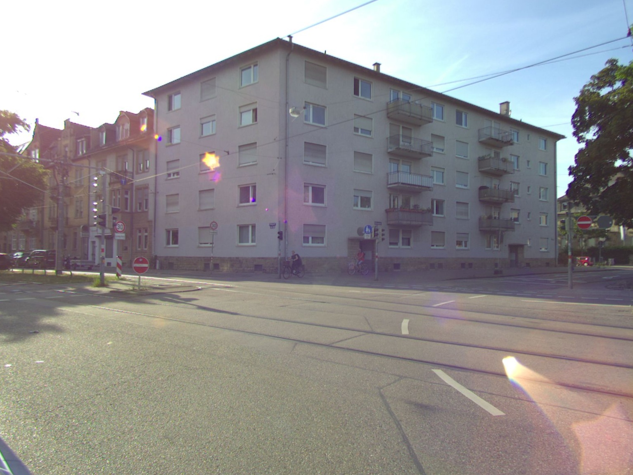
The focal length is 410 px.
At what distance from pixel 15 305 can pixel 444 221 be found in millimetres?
33339

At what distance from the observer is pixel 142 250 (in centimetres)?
3801

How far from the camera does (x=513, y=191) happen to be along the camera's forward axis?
41.8 metres

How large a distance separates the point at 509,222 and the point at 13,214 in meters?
43.0

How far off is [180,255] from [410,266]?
1950 cm

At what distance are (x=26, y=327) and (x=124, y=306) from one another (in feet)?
10.2

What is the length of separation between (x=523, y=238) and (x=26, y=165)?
46.5m

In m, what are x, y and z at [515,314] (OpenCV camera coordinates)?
(4.65, 1.74, 9.55)

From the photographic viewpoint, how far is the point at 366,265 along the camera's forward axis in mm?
33481

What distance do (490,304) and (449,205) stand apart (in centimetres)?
2831

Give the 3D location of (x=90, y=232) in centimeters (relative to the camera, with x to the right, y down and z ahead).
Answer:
(-2405, -46, 4379)

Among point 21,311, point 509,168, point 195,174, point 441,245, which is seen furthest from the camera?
point 509,168

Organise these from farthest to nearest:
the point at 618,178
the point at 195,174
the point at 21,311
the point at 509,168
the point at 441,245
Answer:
1. the point at 509,168
2. the point at 441,245
3. the point at 195,174
4. the point at 618,178
5. the point at 21,311

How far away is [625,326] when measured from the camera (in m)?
7.99

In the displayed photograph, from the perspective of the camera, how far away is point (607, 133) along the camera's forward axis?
1994 centimetres

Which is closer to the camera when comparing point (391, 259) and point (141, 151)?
point (391, 259)

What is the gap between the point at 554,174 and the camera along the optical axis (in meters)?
49.1

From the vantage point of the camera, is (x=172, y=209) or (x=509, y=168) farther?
(x=509, y=168)

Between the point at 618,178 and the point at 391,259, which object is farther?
the point at 391,259

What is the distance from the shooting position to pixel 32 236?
52407 millimetres

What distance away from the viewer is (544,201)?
156 feet

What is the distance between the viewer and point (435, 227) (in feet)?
121

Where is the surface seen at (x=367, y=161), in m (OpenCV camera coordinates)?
(4.13, -5.94, 32.87)
